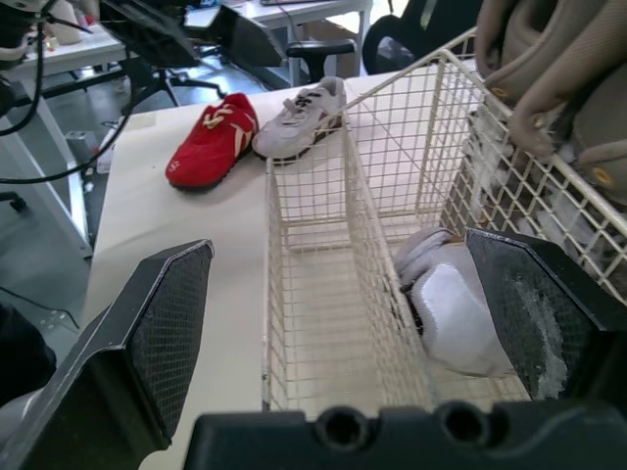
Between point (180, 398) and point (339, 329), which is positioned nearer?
point (180, 398)

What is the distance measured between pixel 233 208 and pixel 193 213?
4.7 centimetres

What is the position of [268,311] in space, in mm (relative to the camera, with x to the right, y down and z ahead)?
(-25, 42, 212)

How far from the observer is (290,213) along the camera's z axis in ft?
1.408

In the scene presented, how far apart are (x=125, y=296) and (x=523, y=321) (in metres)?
0.077

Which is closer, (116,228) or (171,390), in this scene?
(171,390)

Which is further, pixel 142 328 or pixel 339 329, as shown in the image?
pixel 339 329

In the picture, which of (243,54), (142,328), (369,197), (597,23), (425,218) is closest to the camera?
(142,328)

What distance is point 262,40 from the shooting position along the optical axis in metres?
0.274

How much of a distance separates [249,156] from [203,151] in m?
0.073

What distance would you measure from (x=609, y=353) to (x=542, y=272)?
1.7 cm

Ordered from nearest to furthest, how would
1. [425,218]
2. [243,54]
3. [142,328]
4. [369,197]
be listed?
[142,328] < [369,197] < [243,54] < [425,218]

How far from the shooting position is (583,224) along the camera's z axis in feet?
0.508

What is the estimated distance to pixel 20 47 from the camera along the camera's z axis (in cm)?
31.8

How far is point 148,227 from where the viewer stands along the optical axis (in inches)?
16.92

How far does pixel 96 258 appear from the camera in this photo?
0.400 metres

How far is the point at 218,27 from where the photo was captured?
28.6 cm

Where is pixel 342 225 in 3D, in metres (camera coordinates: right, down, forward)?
(0.029, -0.011, 0.401)

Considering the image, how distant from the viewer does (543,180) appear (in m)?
0.175

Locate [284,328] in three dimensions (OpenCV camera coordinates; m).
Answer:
(-0.025, 0.077, 0.321)

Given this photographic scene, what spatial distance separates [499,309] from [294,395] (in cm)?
22.7

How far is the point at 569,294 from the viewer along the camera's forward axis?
0.211 feet

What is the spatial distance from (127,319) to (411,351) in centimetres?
12.0
